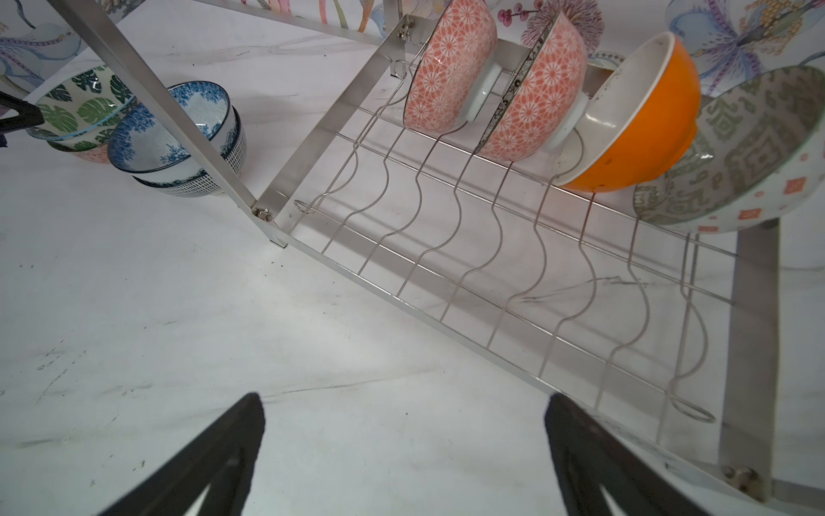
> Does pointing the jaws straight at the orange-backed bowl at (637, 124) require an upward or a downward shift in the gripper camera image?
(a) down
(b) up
b
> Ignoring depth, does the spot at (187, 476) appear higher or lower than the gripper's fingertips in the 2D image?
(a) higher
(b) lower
b
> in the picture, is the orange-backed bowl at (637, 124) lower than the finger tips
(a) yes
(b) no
b
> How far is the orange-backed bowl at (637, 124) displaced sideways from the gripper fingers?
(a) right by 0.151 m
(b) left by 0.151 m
a
